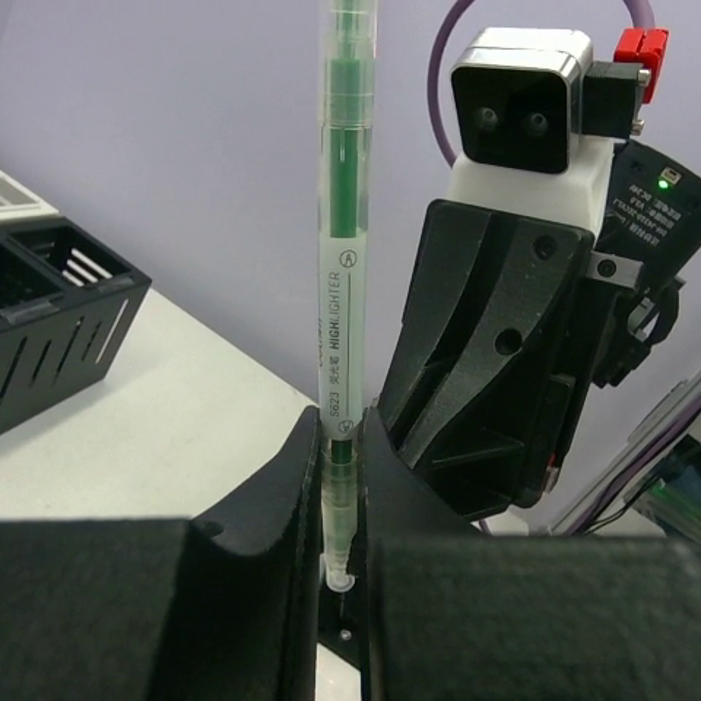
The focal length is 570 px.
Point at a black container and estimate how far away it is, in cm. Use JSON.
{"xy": [16, 313], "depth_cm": 39.7}
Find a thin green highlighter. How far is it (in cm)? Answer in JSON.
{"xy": [348, 102], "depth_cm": 10.1}
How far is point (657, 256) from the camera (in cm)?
24.5
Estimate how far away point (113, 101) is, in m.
0.780
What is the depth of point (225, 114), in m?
0.752
